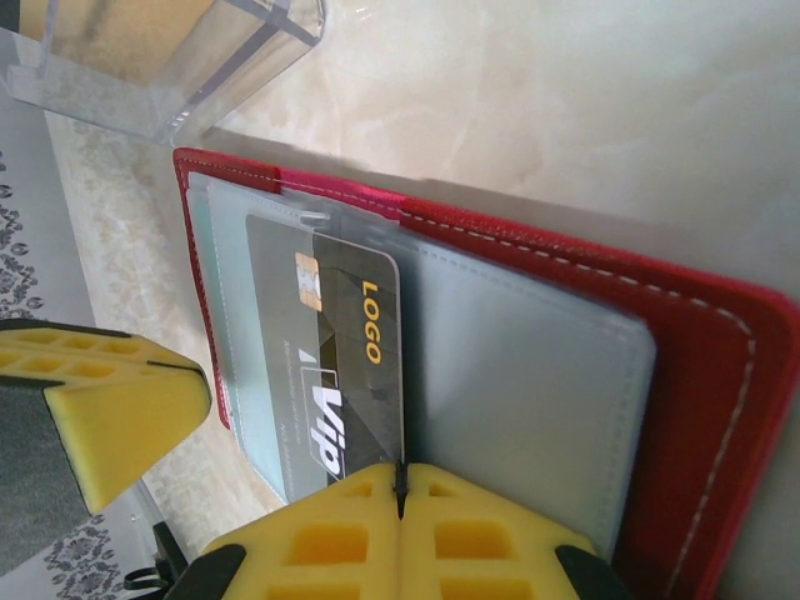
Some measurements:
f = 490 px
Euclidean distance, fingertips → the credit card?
Around 1.6 in to the credit card.

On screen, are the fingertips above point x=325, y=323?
No.

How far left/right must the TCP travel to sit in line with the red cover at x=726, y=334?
Close to 1.3 in to the right.

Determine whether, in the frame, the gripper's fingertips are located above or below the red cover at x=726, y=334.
The gripper's fingertips appear below the red cover at x=726, y=334 in the frame.

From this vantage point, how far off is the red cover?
It's about 2.0 in away.

